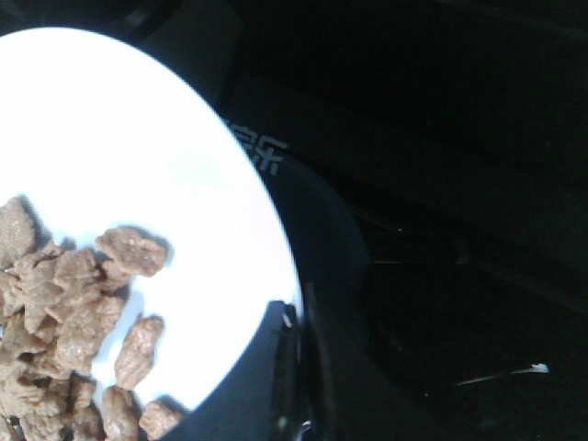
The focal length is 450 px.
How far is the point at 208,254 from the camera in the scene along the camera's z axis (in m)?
0.14

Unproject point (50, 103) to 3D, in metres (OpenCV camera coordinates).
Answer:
(-0.080, -0.036, 0.153)

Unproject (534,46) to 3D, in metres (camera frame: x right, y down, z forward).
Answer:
(0.095, -0.064, 0.178)

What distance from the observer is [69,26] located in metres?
0.24

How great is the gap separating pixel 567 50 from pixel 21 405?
23.3 centimetres

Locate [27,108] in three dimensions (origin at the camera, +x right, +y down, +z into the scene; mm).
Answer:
(-92, -35, 159)

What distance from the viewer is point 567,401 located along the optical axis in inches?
6.44

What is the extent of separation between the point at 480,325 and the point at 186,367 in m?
0.11

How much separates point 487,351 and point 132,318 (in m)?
0.13

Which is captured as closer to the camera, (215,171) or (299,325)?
(299,325)

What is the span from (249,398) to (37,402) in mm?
117

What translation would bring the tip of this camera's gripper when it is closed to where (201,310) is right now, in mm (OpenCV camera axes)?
(-32, 0, 30)

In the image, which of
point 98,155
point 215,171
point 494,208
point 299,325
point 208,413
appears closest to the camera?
point 208,413

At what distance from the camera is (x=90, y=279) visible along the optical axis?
0.513 ft

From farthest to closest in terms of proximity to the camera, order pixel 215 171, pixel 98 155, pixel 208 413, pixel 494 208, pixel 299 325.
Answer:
pixel 494 208, pixel 98 155, pixel 215 171, pixel 299 325, pixel 208 413

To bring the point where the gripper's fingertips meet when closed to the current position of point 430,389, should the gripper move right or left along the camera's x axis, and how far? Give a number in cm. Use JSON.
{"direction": "right", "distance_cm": 5.1}

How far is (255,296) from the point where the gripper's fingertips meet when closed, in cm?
2.3

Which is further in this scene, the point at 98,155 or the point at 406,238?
the point at 406,238

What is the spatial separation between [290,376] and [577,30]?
175mm

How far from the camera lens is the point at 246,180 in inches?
4.71

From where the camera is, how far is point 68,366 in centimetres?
15.5

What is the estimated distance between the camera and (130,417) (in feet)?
0.51

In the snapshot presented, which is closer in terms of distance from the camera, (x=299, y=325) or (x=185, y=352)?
(x=299, y=325)

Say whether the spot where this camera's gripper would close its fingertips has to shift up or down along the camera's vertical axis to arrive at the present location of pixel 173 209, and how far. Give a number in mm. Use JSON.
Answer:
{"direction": "up", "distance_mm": 32}

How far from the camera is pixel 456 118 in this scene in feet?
0.60

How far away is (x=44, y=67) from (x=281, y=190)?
3.80 inches

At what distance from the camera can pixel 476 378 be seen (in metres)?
0.17
